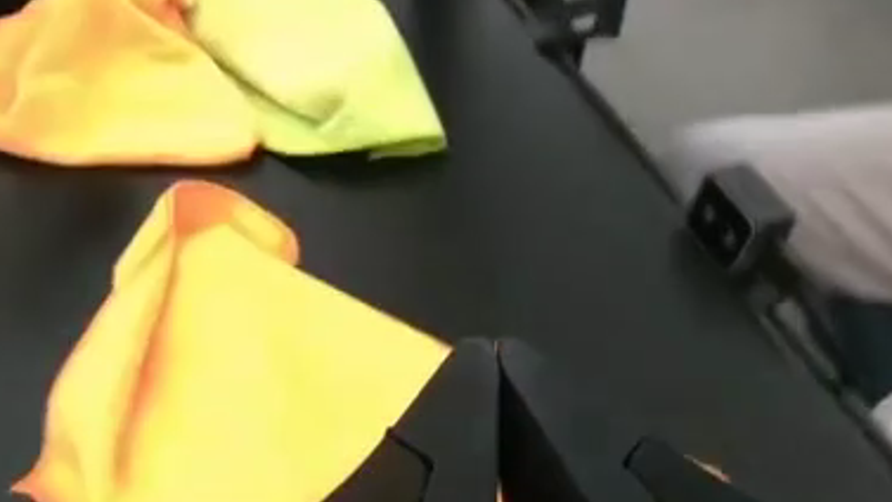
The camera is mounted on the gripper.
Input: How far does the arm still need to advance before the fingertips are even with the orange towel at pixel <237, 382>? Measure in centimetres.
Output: Roughly 22.1 centimetres.
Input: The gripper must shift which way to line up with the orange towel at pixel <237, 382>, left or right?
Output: Left.
